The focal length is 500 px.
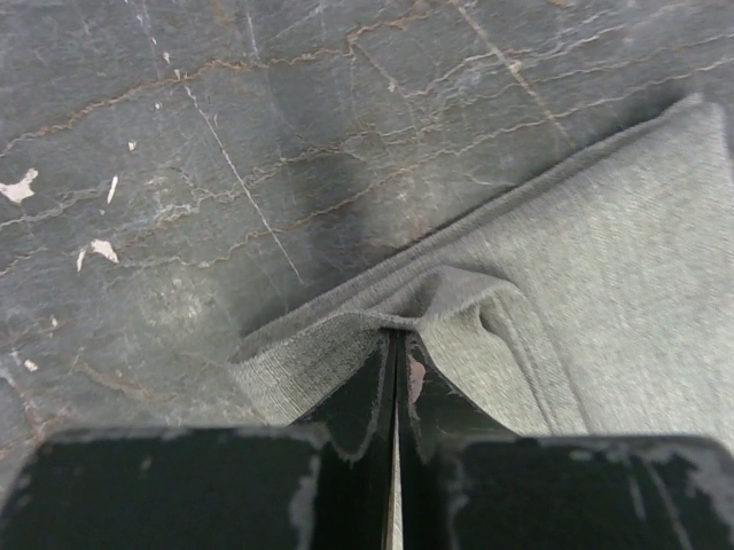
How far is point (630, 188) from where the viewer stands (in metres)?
0.150

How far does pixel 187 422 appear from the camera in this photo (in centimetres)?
16.3

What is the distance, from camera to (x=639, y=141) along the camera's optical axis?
14.8 centimetres

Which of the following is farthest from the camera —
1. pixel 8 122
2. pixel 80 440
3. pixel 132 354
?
pixel 132 354

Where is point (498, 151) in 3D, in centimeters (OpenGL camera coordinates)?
(4.0, 3.7, -14.7)

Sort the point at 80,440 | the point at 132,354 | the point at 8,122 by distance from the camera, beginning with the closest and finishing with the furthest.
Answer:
the point at 80,440 < the point at 8,122 < the point at 132,354

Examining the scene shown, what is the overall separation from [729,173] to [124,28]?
0.601 feet

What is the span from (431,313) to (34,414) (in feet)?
0.405

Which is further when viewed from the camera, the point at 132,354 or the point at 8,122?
the point at 132,354

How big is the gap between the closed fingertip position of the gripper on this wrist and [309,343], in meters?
0.027

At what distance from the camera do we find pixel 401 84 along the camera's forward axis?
138 mm

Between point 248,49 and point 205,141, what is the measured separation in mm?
27

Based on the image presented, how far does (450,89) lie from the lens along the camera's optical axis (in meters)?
0.140

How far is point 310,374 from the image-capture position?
0.513ft

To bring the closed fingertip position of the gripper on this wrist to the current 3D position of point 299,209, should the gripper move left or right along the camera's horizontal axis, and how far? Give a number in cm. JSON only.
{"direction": "left", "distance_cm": 2.8}

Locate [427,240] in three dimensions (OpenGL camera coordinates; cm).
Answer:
(1.9, 1.1, -15.2)

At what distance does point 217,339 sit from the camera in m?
0.156

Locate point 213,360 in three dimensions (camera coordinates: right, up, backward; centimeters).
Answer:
(-4.7, -2.7, -15.8)

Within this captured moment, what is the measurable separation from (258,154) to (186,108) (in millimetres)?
21

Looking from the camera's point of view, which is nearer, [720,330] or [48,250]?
[48,250]

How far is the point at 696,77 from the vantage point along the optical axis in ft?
0.483

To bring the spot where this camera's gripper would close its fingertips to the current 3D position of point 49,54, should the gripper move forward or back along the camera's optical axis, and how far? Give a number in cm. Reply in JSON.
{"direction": "back", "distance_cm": 2.2}

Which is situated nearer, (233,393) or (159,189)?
(159,189)

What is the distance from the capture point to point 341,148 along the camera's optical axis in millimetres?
142

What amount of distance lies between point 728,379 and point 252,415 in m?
0.177

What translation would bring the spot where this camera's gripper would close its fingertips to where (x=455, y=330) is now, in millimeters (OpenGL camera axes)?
(19, 1, -9)

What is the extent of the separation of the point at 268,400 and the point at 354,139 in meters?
0.084
